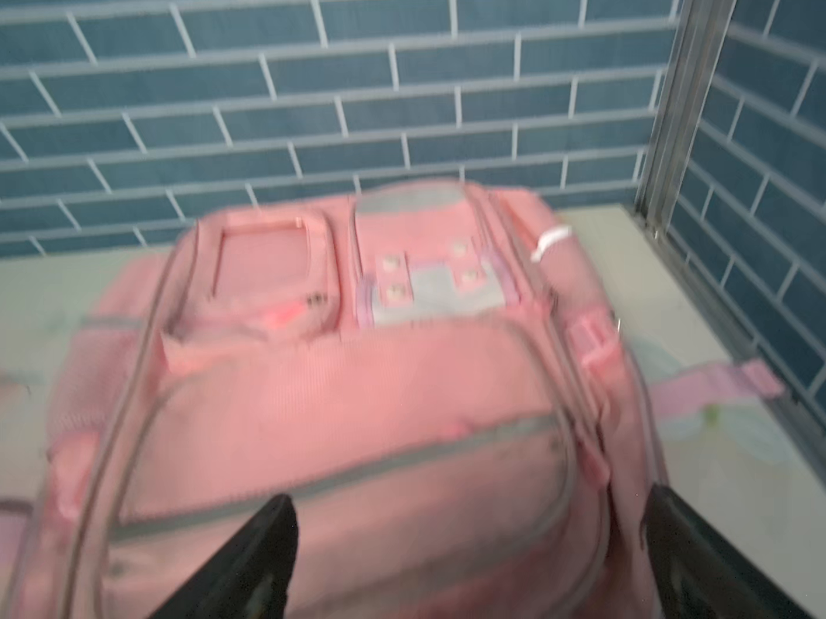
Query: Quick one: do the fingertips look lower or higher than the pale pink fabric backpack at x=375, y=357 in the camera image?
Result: lower
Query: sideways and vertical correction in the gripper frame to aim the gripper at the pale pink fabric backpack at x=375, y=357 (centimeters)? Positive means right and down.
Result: -5.6, 6.4
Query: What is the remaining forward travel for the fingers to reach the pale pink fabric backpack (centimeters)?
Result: 14.0
